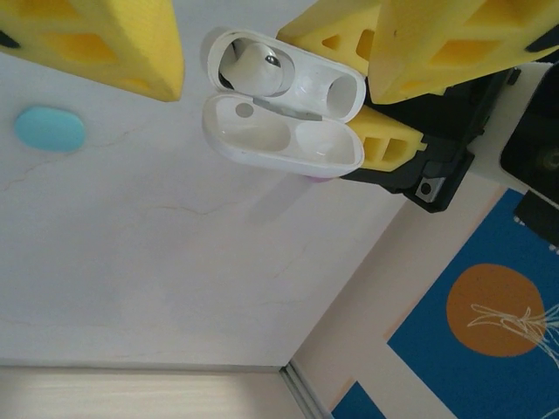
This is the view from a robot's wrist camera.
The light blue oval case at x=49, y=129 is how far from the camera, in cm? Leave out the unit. 33.7
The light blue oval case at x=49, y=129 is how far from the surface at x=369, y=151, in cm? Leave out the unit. 33.6
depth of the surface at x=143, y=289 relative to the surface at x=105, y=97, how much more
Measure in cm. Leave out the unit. 14.7
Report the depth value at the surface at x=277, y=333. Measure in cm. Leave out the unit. 73.9
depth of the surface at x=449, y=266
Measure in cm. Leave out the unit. 68.4
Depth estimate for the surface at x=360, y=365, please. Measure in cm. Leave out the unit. 74.8
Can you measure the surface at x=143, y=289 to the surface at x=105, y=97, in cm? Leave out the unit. 28.4
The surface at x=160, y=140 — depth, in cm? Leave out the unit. 42.1
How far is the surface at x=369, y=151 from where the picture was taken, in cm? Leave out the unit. 14.1
